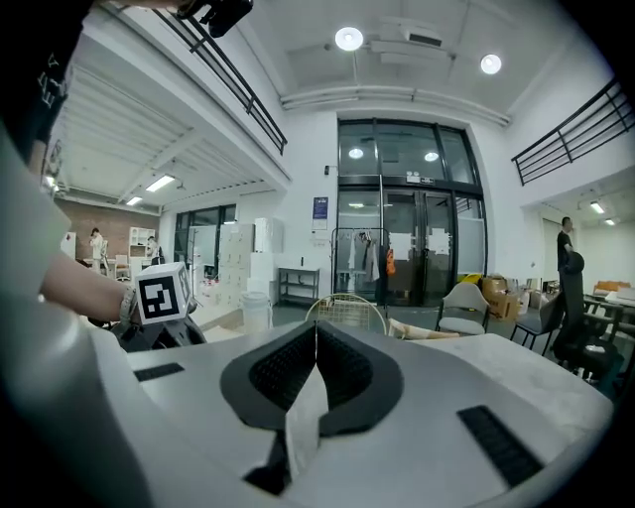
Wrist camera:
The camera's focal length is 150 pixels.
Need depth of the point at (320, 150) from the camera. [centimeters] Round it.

294 cm

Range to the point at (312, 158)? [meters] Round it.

2.97 m

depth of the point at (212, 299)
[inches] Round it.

117 in

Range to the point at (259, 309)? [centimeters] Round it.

44 cm

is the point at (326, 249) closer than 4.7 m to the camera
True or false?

true

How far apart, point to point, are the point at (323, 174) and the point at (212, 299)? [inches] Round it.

147 in

